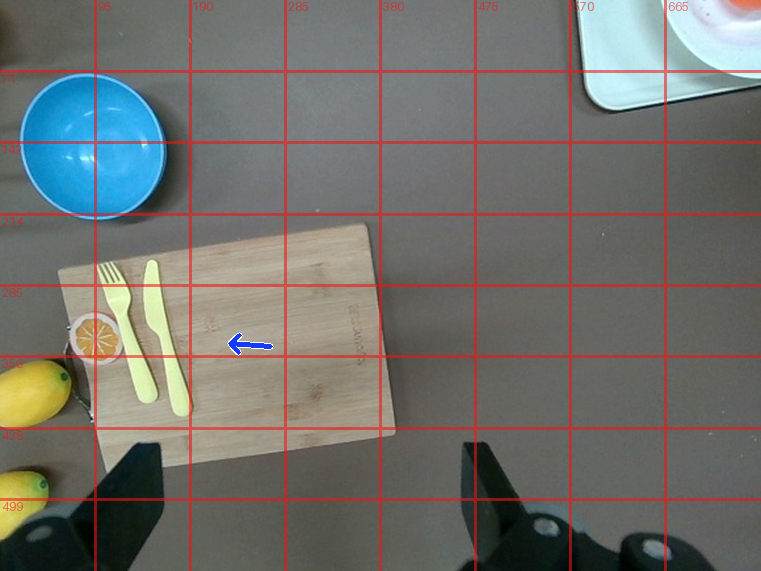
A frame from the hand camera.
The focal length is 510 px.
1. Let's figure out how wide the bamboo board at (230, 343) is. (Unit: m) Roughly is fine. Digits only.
0.24
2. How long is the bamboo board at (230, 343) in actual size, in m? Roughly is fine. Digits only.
0.35
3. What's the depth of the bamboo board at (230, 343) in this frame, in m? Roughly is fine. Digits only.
0.55
